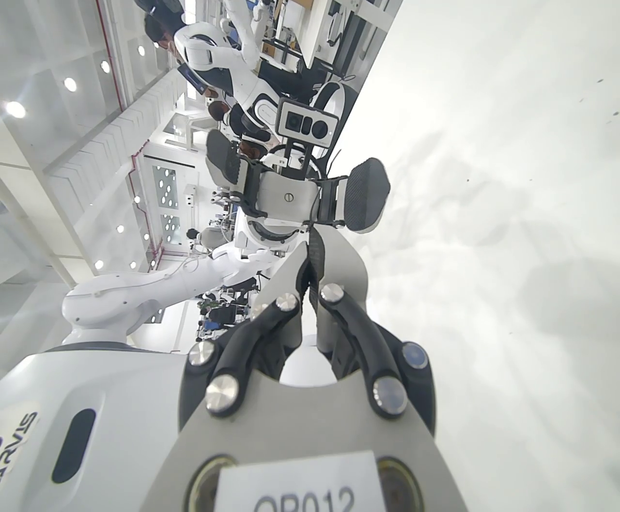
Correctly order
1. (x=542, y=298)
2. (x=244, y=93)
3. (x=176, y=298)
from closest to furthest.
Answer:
(x=542, y=298) < (x=176, y=298) < (x=244, y=93)

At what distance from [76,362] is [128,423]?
0.401ft

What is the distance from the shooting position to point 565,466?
13.5cm

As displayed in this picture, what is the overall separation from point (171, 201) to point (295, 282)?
237.94 inches

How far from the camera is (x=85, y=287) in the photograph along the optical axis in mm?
403

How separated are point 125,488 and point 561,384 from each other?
44.9 centimetres

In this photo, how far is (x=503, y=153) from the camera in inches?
7.61

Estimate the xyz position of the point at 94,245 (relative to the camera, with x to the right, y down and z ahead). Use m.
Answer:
(-4.145, 0.106, 3.857)

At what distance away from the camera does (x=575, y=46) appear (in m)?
0.154

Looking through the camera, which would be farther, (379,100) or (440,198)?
(379,100)

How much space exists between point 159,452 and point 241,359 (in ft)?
1.243

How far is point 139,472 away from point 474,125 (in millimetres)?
553

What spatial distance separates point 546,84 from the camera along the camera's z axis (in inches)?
6.64

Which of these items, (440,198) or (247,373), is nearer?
(247,373)

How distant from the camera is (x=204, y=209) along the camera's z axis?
5.167m

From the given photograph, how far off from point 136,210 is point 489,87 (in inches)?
244.54

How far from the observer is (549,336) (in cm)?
15.4

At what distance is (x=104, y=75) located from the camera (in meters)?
3.718

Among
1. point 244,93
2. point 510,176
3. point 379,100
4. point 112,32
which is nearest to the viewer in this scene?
point 510,176

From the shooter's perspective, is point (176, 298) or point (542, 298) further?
point (176, 298)

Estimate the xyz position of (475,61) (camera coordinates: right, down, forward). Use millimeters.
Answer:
(155, -184, 223)

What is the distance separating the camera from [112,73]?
3.840 m

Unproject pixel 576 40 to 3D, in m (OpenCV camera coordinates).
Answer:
(0.182, -0.144, 0.153)
